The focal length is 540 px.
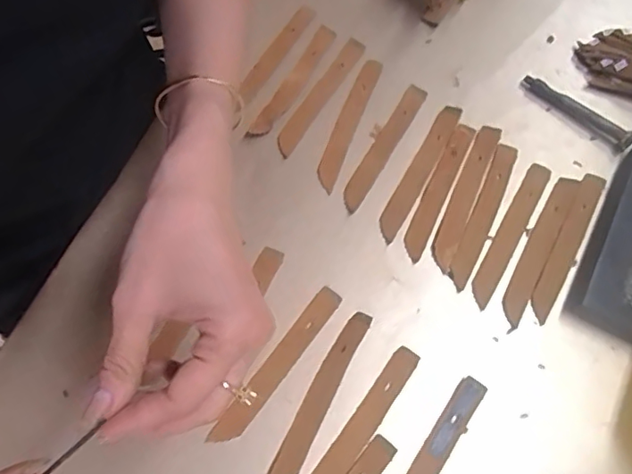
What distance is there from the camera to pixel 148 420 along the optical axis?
0.23 metres

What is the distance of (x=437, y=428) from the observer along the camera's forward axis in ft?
1.16

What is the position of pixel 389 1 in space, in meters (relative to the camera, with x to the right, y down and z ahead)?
(0.065, -0.208, 0.478)

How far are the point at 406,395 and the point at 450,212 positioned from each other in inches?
5.46

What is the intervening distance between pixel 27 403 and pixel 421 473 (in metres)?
0.26

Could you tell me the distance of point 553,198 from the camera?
1.361 ft

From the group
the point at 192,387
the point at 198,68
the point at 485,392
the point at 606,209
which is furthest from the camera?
the point at 606,209

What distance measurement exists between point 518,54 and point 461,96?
6.4 centimetres

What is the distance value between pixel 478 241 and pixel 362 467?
17.9 centimetres

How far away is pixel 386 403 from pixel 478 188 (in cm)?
17.7

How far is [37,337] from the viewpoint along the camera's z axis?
362mm

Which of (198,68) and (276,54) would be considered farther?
(276,54)

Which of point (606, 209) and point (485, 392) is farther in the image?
point (606, 209)

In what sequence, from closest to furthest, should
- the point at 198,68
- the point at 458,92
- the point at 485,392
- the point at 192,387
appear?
1. the point at 192,387
2. the point at 198,68
3. the point at 485,392
4. the point at 458,92

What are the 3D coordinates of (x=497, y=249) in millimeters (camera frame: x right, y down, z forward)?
(133, 9, 398)

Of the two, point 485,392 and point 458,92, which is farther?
point 458,92

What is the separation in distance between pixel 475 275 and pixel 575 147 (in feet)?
0.46

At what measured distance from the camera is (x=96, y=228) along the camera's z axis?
389 mm

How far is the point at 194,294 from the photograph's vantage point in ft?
0.77

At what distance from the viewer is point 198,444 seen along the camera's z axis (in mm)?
343

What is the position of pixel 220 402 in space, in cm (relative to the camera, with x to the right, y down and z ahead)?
(-4.4, 7.5, 24.3)

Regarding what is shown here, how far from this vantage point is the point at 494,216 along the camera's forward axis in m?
0.41

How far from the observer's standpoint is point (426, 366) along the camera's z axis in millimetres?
366
